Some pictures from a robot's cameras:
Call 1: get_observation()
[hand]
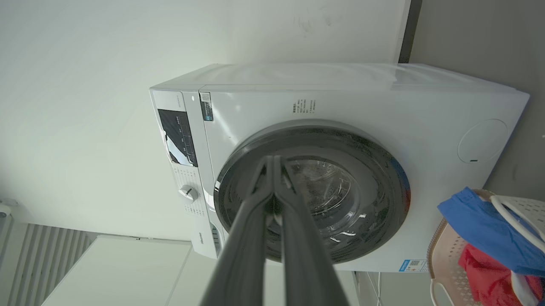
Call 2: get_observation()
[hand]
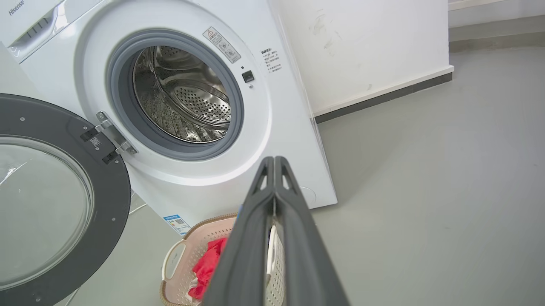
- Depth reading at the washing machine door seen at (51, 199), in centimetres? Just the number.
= 44.6
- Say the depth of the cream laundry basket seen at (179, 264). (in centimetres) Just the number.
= 57.4
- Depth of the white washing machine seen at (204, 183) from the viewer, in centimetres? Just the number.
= 64.4
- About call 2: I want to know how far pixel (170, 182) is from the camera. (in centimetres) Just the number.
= 64.9
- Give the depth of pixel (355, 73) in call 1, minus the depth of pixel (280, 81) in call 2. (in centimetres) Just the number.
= 16.8
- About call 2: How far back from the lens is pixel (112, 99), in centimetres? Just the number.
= 52.6
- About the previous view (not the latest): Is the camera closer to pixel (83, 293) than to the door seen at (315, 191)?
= No.
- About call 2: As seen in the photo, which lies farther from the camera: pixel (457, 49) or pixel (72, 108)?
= pixel (457, 49)
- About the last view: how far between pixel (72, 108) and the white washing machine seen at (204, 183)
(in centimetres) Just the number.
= 39.0
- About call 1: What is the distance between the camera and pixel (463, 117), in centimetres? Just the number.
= 42.9
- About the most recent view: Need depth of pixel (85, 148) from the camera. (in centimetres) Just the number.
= 50.3
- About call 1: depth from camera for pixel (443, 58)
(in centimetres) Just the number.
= 69.4
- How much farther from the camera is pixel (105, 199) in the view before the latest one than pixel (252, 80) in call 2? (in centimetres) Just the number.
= 106.9
